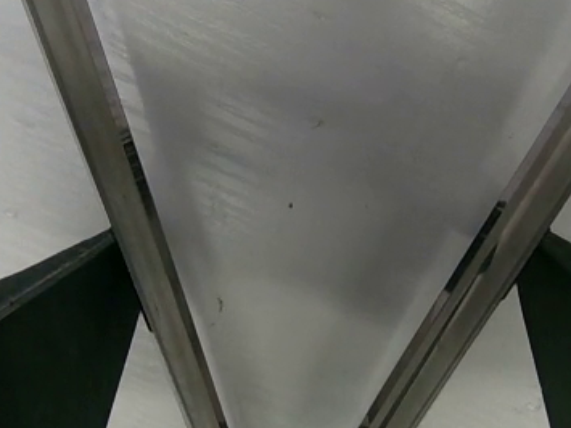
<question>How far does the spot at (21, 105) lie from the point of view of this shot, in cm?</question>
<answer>14.3 cm</answer>
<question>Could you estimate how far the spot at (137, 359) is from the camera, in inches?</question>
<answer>6.8 in</answer>
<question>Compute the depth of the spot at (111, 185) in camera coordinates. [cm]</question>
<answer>14.8 cm</answer>
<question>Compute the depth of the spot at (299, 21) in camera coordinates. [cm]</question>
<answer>12.8 cm</answer>
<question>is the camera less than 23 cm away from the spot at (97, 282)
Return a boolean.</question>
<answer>true</answer>
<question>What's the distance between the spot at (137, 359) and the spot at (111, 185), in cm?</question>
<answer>5.2 cm</answer>
